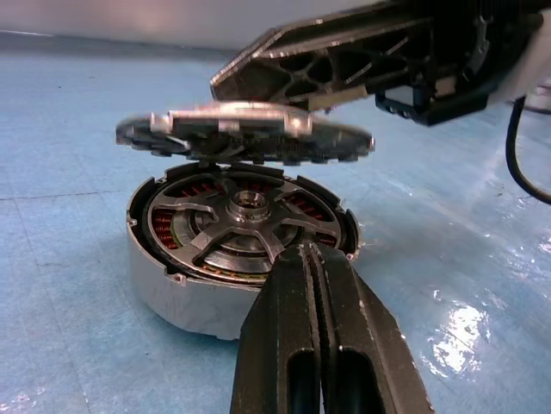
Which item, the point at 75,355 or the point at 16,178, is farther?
the point at 16,178

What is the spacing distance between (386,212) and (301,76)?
0.167m

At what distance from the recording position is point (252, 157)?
0.373ft

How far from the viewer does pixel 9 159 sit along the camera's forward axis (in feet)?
0.669

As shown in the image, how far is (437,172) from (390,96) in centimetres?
22.5

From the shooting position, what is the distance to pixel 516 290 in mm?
204

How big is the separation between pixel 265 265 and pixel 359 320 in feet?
0.170

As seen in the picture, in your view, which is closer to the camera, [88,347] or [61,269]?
[88,347]

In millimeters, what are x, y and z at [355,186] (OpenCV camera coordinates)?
(63, -20, 271)

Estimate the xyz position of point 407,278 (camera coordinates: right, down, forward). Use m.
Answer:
(0.074, 0.037, 0.189)

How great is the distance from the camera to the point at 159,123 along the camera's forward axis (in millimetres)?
87

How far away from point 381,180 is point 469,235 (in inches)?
3.20

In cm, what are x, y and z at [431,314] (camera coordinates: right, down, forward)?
(7.9, 5.2, 17.0)

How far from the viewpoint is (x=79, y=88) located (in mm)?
331

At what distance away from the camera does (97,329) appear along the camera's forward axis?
0.403ft

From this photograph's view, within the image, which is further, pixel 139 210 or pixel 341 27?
pixel 139 210

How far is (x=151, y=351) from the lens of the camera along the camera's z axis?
0.393ft

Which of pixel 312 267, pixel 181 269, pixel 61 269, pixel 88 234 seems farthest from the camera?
pixel 88 234

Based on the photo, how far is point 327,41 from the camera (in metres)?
0.099

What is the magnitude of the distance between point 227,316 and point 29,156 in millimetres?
188

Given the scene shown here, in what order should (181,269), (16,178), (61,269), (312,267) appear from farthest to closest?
(16,178)
(61,269)
(181,269)
(312,267)

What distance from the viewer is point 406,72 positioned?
0.111m

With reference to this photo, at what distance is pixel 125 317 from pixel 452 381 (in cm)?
13.7
